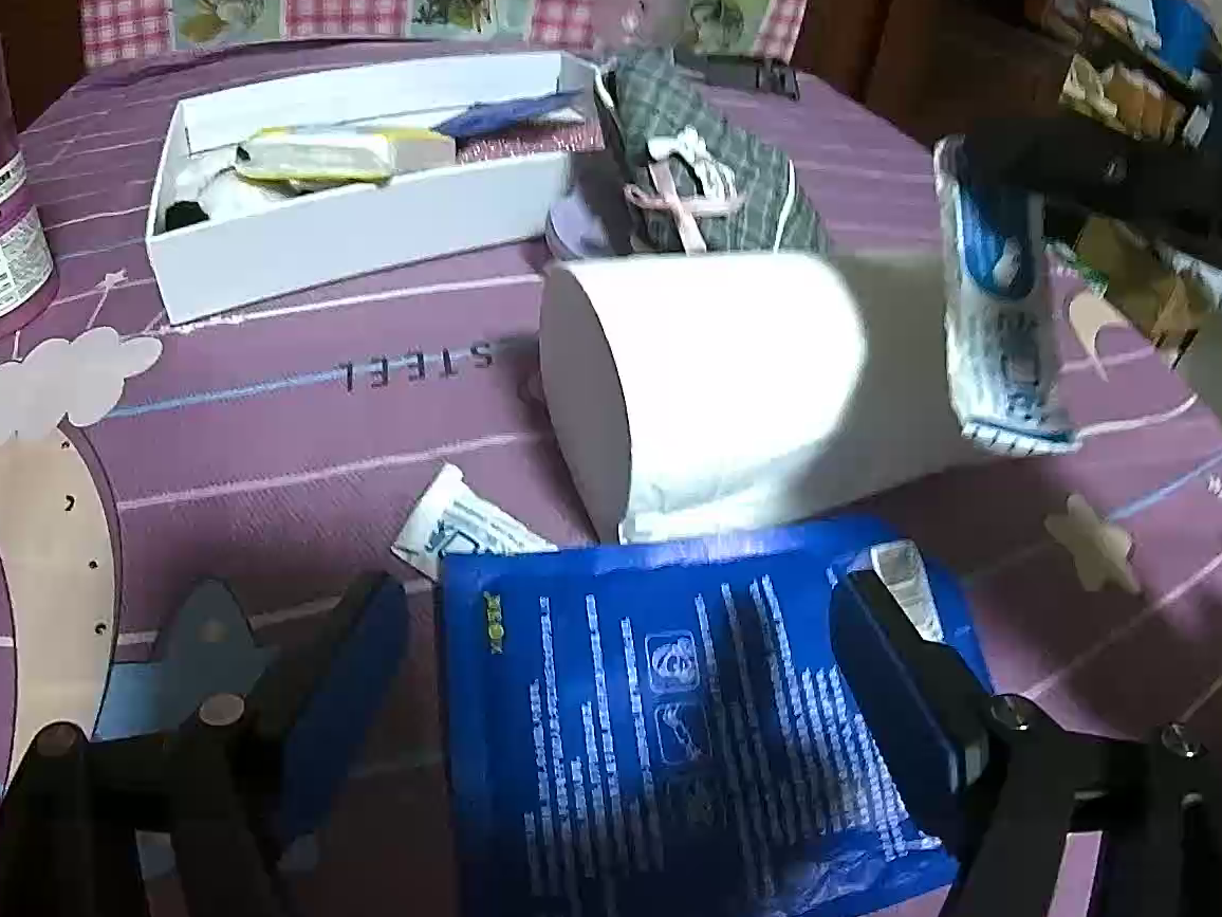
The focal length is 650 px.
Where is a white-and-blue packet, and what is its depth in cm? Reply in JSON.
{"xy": [1004, 319], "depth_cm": 12.7}
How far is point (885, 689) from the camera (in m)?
0.089
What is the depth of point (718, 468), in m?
0.145
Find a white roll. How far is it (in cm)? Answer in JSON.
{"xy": [708, 383], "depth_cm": 14.3}
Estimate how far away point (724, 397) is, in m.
0.144
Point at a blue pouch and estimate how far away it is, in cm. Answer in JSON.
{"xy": [687, 753], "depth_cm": 12.3}
